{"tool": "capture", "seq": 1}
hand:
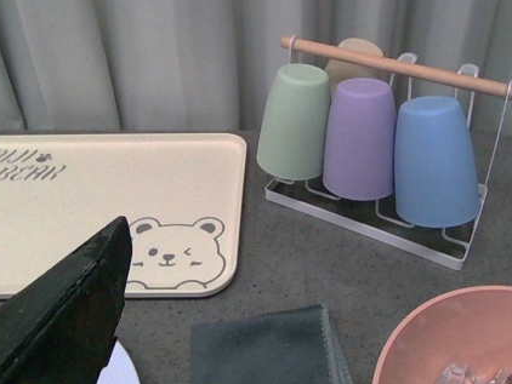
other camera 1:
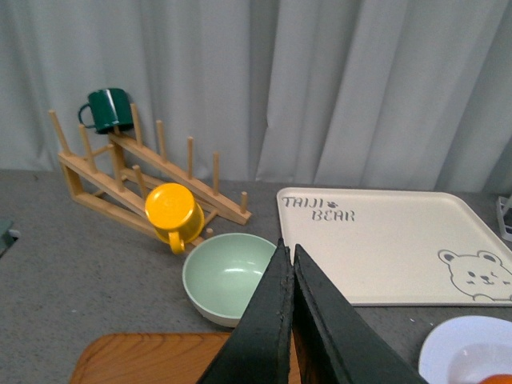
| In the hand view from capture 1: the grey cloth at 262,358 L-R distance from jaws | 0.9 inches to the left |
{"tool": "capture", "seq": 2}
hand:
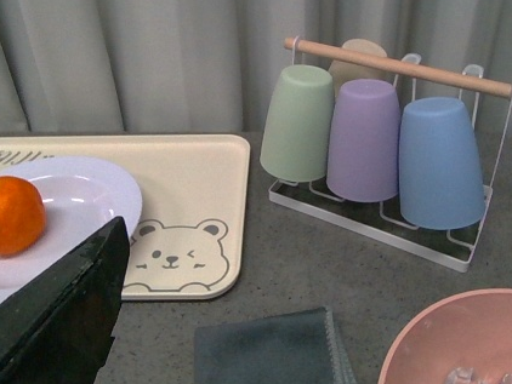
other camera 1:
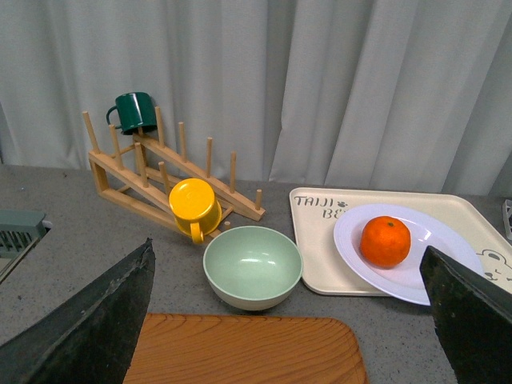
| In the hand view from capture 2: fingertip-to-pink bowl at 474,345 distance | 12.0 inches |
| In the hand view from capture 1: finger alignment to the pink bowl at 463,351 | 4.8 inches to the right, then 9.6 inches down |
